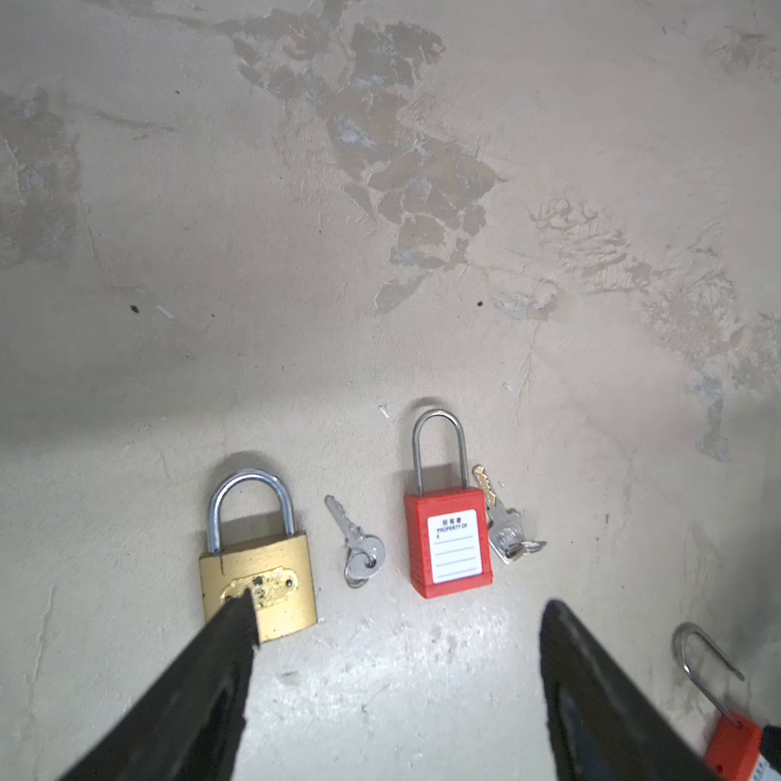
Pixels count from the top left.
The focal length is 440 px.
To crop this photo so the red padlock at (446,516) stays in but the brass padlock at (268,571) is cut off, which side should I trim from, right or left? left
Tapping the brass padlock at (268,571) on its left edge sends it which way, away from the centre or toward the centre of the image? toward the centre
